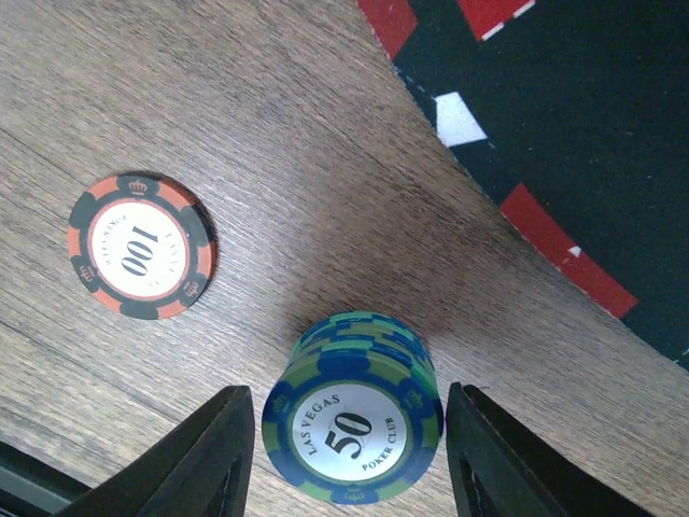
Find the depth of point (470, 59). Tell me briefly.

Point (470, 59) is at a depth of 9.3 cm.

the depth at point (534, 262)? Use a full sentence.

Relative to the camera, point (534, 262) sits at a depth of 10.8 cm.

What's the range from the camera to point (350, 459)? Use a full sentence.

The distance between the camera and point (350, 459) comes out to 9.2 cm.

